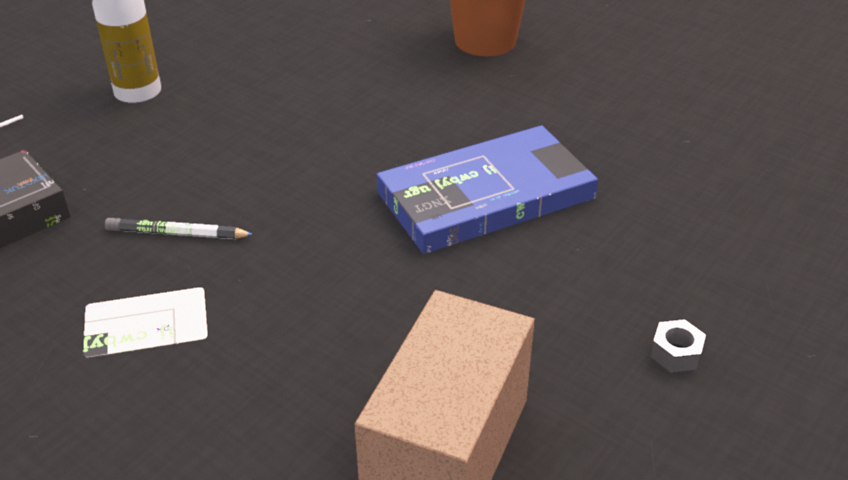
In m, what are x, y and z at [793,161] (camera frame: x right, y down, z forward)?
(0.326, -0.069, 0.866)

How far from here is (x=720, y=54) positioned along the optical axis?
1008 mm

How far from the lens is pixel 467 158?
0.834m

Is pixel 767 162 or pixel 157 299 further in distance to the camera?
pixel 767 162

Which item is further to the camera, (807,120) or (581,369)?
(807,120)

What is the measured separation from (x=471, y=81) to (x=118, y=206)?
1.184 ft

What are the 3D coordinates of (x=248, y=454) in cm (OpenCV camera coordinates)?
(-11.2, 13.7, 62.6)

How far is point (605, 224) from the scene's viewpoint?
80.0cm

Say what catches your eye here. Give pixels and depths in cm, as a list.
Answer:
- nut (679, 337): 69.4 cm
- box (448, 395): 56.0 cm

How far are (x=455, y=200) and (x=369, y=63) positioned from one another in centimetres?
26.5

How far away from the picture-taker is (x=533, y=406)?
656 mm

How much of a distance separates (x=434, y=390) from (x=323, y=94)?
18.18 inches

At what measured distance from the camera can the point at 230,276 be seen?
2.472 feet

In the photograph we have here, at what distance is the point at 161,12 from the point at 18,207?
0.382m

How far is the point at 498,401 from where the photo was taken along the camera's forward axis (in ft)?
1.856

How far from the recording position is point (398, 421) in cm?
54.5

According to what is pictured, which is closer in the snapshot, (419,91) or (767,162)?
(767,162)

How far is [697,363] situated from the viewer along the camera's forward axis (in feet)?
2.217
